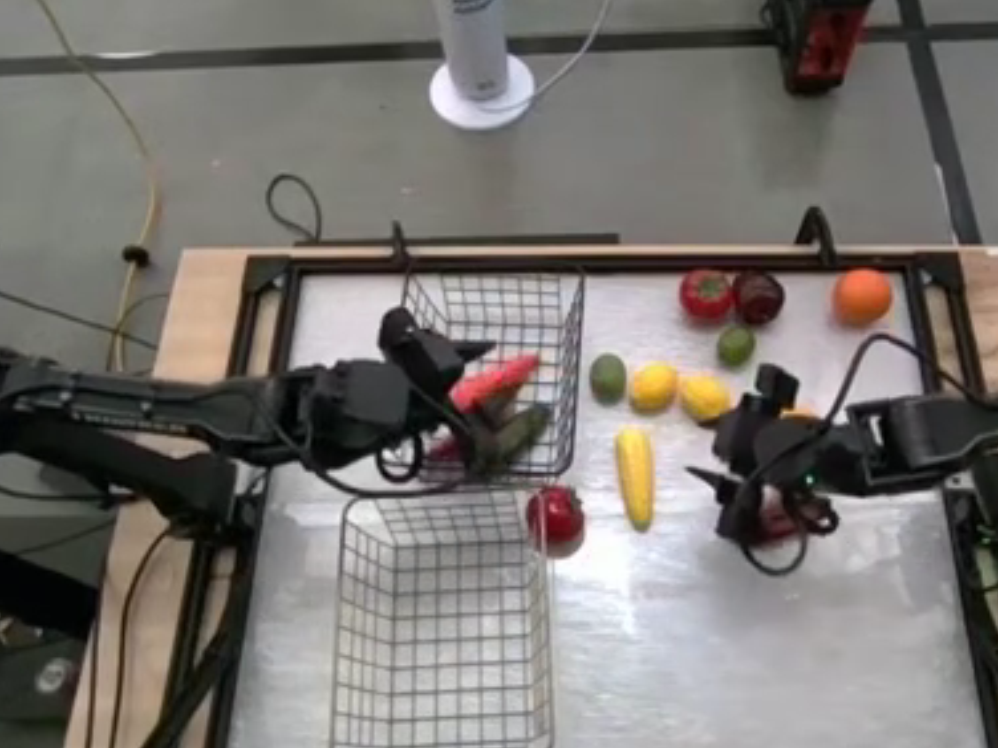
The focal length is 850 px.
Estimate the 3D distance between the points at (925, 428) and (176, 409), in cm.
63.5
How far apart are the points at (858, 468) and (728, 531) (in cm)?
14.8
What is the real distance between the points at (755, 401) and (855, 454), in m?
0.151
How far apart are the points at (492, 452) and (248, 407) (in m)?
0.216
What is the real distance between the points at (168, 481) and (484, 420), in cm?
34.8
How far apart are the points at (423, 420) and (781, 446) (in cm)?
33.0
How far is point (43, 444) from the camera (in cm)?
75.9
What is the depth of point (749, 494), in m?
0.846
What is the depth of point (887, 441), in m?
0.741
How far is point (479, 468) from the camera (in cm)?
79.3
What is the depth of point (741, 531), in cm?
81.9
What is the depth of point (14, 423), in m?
0.689
